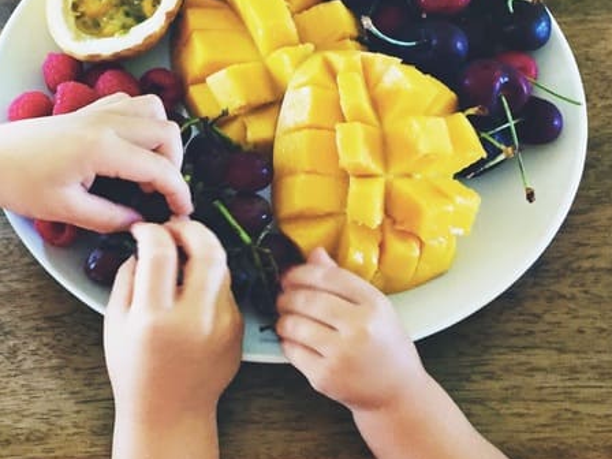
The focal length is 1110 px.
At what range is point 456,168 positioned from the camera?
2.54ft

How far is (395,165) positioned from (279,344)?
0.48 ft

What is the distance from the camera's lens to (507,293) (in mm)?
800

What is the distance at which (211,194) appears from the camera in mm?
777

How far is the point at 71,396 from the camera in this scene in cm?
74

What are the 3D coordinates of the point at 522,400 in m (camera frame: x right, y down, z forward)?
(0.15, 0.11, 0.76)

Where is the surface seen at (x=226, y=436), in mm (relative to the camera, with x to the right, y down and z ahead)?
(-54, 137, 746)

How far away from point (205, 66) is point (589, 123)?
0.98 feet

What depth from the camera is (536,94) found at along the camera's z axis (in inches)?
32.8

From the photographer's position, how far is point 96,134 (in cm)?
74

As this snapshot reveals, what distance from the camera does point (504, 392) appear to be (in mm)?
764

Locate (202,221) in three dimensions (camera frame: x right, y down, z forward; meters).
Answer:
(-0.07, -0.01, 0.78)

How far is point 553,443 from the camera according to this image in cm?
75

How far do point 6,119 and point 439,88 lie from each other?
12.5 inches

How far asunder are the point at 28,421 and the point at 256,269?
7.1 inches

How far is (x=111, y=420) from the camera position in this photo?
74 centimetres

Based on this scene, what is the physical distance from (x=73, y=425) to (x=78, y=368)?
0.04 m

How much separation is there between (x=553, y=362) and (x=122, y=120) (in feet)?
1.12
